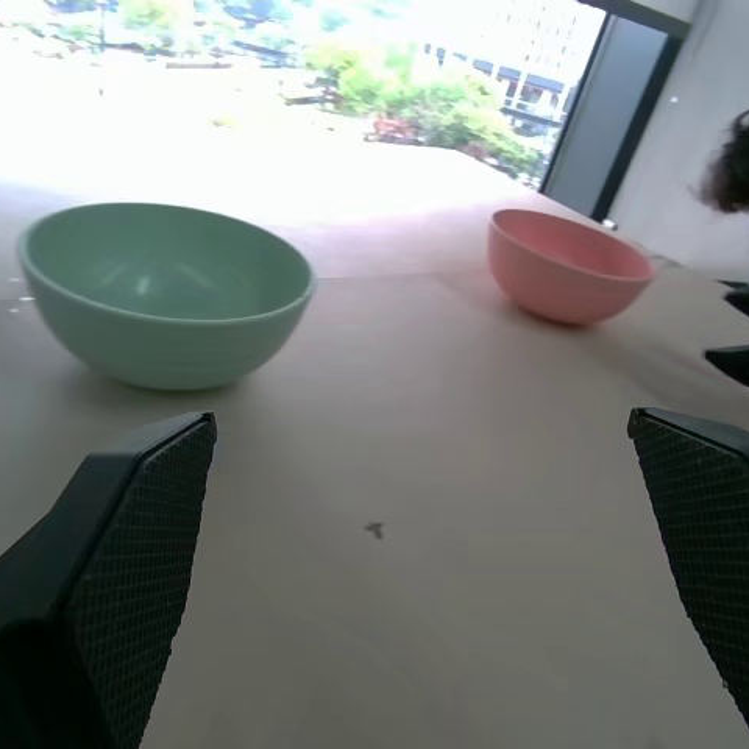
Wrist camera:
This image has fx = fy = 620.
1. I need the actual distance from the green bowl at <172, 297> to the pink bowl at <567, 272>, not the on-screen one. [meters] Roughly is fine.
0.26 m
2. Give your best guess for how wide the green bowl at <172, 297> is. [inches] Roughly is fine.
4 in
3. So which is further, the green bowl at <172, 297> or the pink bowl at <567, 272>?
the pink bowl
